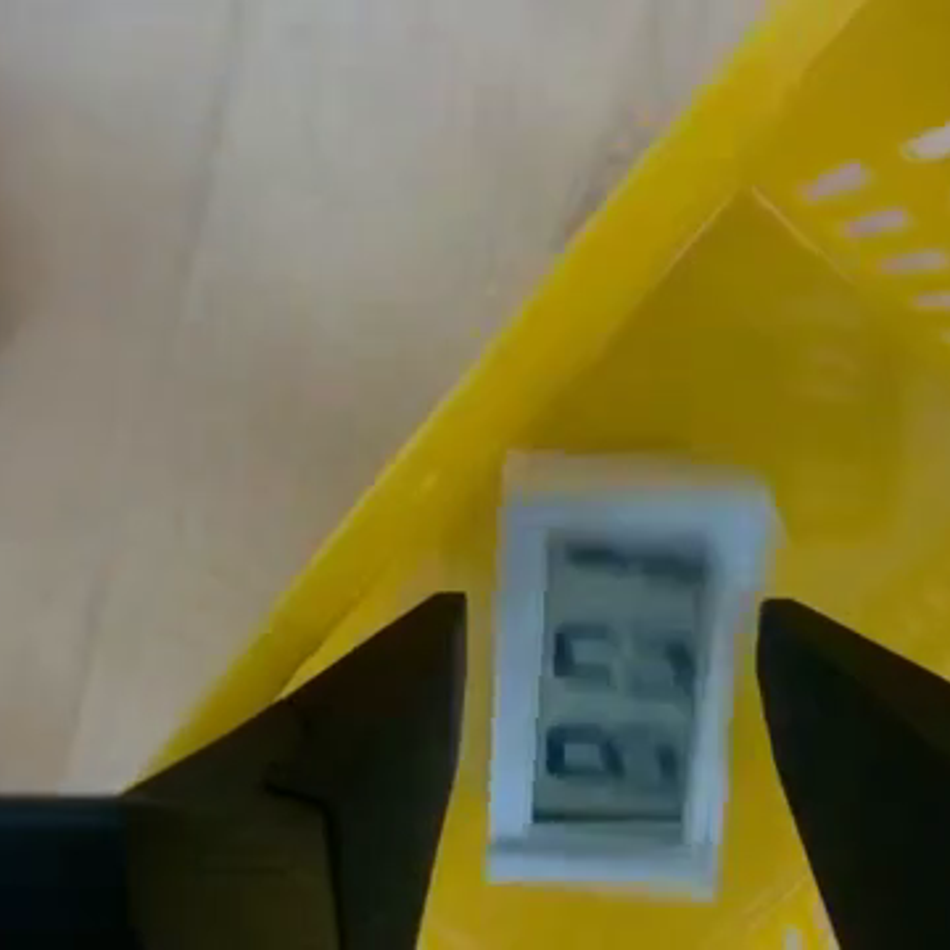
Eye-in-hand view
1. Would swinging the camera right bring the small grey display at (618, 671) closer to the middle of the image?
yes
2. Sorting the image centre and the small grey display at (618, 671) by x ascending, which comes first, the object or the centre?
the centre
